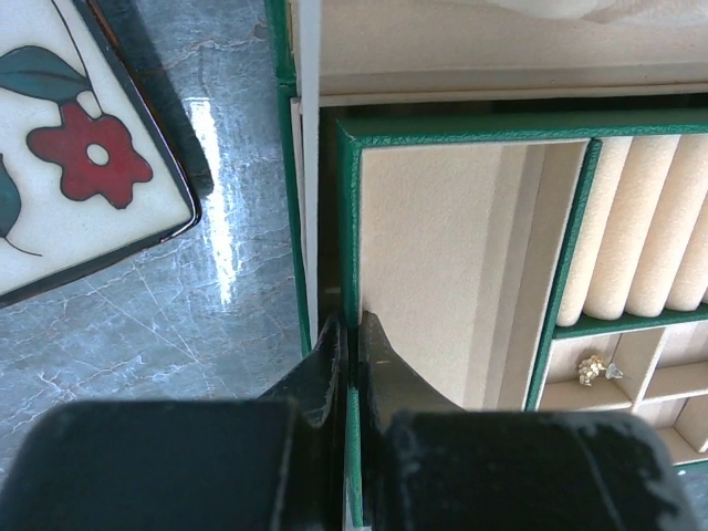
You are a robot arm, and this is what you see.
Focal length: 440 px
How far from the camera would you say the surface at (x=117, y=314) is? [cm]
21.0
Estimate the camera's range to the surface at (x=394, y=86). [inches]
4.9
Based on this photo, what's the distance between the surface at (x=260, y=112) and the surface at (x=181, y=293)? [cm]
9.5
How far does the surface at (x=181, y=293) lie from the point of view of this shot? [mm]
210
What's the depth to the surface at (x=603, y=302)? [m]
0.177
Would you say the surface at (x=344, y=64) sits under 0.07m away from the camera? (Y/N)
N
